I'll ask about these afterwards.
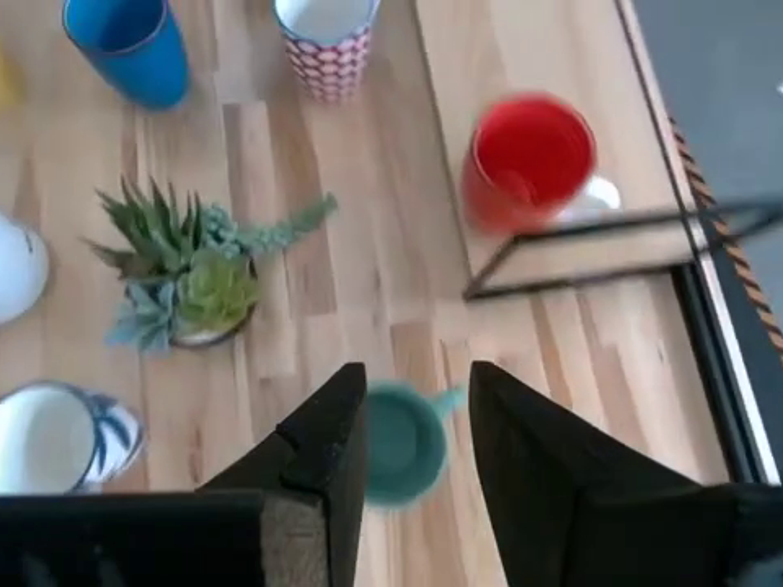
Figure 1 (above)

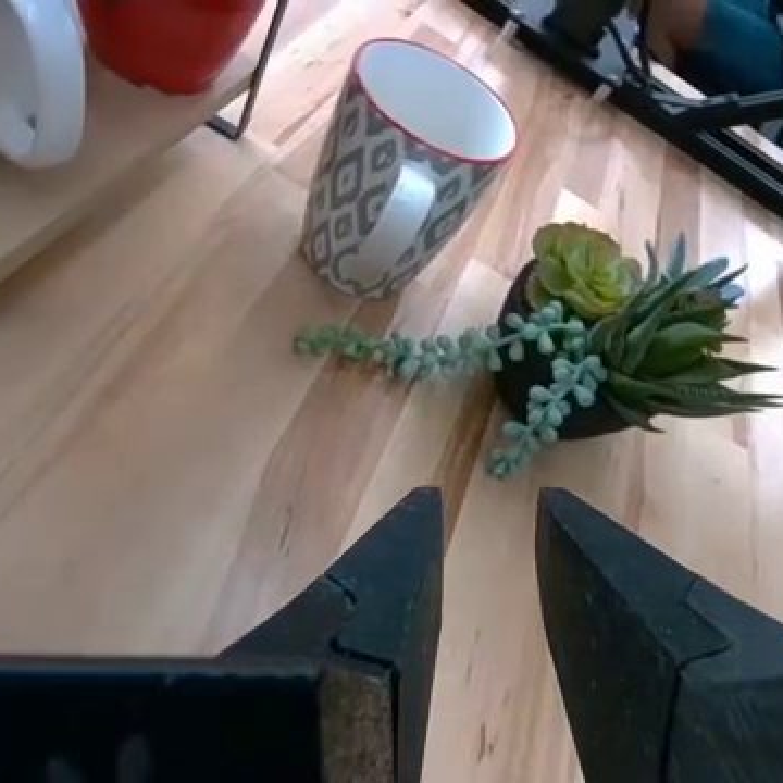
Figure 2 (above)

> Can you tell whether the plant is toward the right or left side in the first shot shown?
left
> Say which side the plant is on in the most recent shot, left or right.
right
